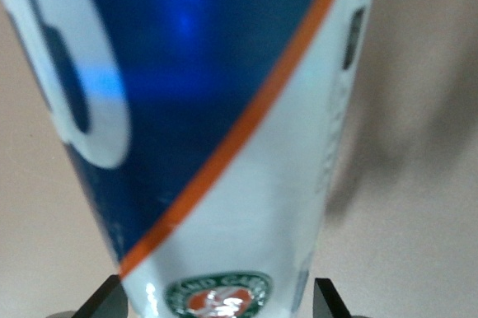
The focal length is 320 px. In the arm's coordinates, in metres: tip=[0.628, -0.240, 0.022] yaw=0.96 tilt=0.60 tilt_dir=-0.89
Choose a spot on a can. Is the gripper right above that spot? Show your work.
Can: at (197, 90)
Going straight down, the gripper lands at: (232, 250)
Offset right in the image ≈ 0.015 m (as if seen from straight overhead; perspective puts the point's pixel left of the landing spot)
Offset up in the image ≈ 0.132 m
Image right, in the arm's axes = (cos(yaw), sin(yaw)) = (cos(0.96), sin(0.96)) = (0.574, 0.819)
Image up, in the arm's axes = (-sin(yaw), cos(yaw)) = (-0.819, 0.574)
Move = offset right · image right + offset up · image up = 0.015 · (0.574, 0.819) + 0.132 · (-0.819, 0.574) = (-0.099, 0.088) m
Goal = tip + move = (0.628, -0.240) + (-0.099, 0.088) = (0.529, -0.152) m
Distance to move = √((-0.099)² + 0.088²) = 0.132 m
Lined up (within 0.02 m)? 0.132 ≥ 0.02, so no
